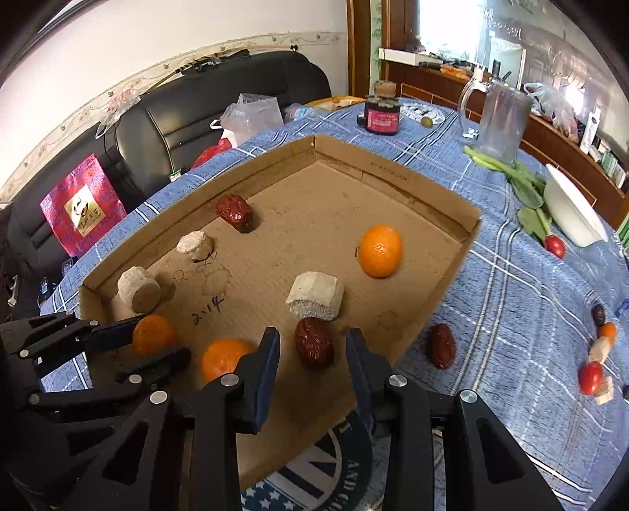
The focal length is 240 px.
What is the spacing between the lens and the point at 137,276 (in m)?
0.15

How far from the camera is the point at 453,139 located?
33.4cm

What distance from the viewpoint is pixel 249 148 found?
0.961ft

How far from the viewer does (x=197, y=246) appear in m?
0.18

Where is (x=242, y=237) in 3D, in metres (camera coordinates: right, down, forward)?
(-0.060, -0.029, 0.205)

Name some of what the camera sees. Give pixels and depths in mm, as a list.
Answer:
- red date (315, 341): 131 mm

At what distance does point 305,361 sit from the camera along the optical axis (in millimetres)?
132

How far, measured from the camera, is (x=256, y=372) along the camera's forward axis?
0.08 m

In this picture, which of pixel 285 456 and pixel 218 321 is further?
pixel 218 321

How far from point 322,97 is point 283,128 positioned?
3.236ft

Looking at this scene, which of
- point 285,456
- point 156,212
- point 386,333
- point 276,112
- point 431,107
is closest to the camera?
point 285,456

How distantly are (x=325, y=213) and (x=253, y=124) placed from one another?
57.2 centimetres

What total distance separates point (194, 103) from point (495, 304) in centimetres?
113.0

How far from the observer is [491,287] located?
16.5cm

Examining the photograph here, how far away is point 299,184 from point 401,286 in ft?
0.51

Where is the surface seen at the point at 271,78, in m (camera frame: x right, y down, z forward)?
(-0.183, -0.893, 0.844)

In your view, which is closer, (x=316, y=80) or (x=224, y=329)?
(x=224, y=329)

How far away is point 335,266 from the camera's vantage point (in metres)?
0.18
